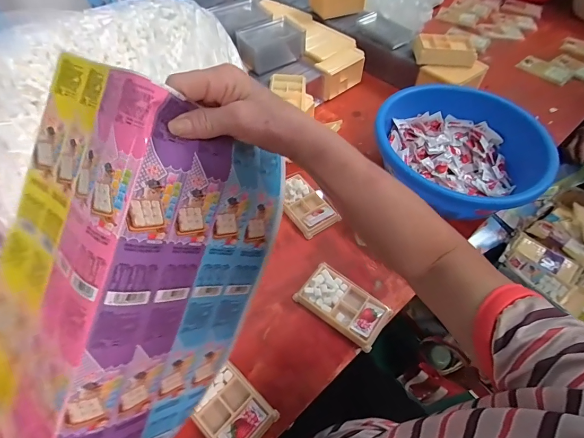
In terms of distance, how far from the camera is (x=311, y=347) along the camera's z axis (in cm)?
49.9

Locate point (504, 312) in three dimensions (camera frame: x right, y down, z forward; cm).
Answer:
(17.1, 7.5, 26.8)

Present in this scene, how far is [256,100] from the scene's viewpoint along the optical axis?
264 mm

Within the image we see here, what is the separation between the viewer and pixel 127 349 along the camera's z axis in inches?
11.57

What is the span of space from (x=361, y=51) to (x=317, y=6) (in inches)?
8.22

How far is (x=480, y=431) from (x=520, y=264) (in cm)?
62.0

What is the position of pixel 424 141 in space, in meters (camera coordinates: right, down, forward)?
(0.279, -0.163, 0.709)

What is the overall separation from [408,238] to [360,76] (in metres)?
0.67

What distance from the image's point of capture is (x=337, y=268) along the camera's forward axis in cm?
58.9

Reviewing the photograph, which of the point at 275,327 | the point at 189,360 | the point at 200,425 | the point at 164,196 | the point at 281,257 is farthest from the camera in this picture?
the point at 281,257

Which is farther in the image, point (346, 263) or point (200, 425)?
point (346, 263)

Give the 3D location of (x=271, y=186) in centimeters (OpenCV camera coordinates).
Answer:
(-2.1, -3.5, 37.0)

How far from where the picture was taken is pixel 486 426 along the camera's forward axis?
239 millimetres

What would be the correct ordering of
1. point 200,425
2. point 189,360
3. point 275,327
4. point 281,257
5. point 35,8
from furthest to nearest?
point 35,8
point 281,257
point 275,327
point 200,425
point 189,360

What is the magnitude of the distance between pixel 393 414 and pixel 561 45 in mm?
1257

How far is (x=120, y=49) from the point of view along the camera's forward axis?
62.8cm

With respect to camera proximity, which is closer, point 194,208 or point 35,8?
point 194,208

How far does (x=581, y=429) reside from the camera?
191mm

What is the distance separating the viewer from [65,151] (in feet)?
1.04

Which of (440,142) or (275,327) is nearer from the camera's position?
(275,327)

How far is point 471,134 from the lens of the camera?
0.71 meters

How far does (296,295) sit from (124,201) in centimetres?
34.5

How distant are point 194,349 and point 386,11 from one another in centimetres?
106.5
